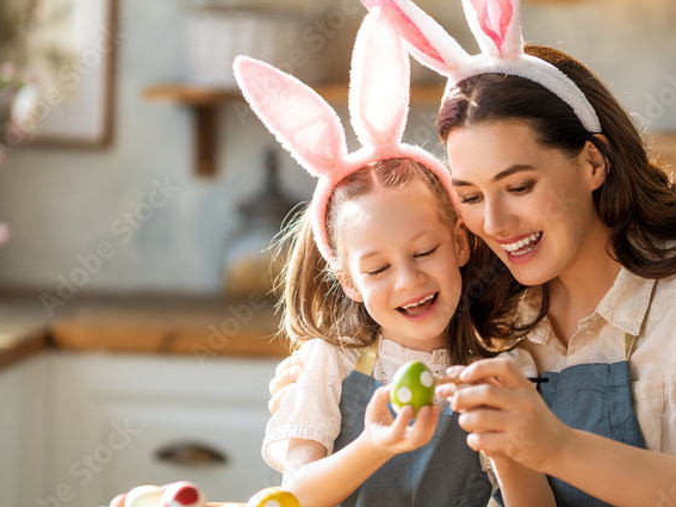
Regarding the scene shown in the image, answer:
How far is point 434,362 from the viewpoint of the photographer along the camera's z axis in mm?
1731

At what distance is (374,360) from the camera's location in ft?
5.67

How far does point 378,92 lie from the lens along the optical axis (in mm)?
1640

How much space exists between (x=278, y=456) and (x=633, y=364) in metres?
0.47

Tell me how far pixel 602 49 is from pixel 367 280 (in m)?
1.90

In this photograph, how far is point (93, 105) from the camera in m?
3.50

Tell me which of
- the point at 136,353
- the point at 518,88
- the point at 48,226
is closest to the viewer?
the point at 518,88

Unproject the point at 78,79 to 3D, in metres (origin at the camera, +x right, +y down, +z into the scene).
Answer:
(-0.68, -0.45, 3.50)

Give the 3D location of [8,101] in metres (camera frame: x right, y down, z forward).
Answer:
(-0.83, -0.38, 3.40)

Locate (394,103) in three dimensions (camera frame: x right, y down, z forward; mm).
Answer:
(70, -186, 1654)

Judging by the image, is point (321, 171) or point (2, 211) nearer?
point (321, 171)

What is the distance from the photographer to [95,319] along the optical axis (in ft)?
10.0

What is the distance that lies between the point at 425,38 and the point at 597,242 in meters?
0.35

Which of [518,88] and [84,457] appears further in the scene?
[84,457]

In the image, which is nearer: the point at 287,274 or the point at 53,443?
the point at 287,274

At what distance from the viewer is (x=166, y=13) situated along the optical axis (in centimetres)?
348

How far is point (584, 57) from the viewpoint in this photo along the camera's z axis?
336 cm

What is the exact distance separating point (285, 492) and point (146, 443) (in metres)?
1.69

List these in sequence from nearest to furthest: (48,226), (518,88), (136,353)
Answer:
(518,88), (136,353), (48,226)

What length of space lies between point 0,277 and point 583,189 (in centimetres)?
230

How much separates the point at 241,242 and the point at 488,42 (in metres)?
1.80

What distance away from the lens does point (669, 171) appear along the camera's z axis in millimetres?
1810

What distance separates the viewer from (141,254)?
3.56 m
